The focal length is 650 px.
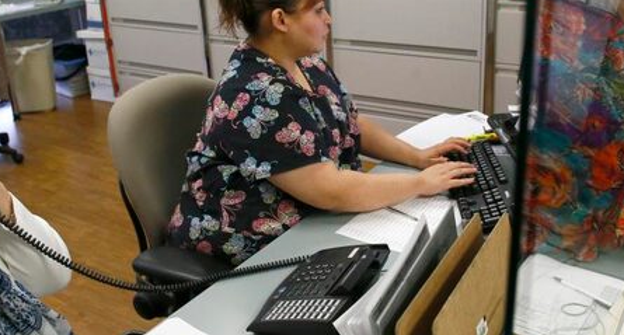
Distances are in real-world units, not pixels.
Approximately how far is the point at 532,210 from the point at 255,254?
44.0 inches

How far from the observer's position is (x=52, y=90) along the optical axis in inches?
196

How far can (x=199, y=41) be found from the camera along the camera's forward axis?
4.44 m

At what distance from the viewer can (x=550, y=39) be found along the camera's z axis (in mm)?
365

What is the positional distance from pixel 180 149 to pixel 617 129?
127 centimetres

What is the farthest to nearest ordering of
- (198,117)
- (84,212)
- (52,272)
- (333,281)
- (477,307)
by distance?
1. (84,212)
2. (198,117)
3. (52,272)
4. (333,281)
5. (477,307)

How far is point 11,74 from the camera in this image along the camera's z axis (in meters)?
4.74

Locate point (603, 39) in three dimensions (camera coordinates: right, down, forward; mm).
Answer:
(262, -115, 582)

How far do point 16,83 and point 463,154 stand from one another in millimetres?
4017

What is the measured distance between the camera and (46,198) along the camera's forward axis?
357cm

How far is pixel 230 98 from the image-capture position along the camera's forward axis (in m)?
1.55

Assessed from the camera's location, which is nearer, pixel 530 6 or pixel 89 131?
pixel 530 6

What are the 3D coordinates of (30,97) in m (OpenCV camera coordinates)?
(-2.12, -0.53, 4.91)

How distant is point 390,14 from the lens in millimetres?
3621

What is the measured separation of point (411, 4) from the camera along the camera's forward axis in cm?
352

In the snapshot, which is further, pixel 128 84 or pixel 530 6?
pixel 128 84

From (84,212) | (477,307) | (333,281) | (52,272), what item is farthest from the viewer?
(84,212)

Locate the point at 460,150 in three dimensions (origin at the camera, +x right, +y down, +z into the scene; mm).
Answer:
(414, -49, 1827)

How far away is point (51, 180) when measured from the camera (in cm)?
380

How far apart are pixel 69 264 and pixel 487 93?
2602 mm

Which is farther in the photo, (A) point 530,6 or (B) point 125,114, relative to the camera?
(B) point 125,114

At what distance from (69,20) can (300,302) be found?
5.43 metres

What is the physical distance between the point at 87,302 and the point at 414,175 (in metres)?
1.61
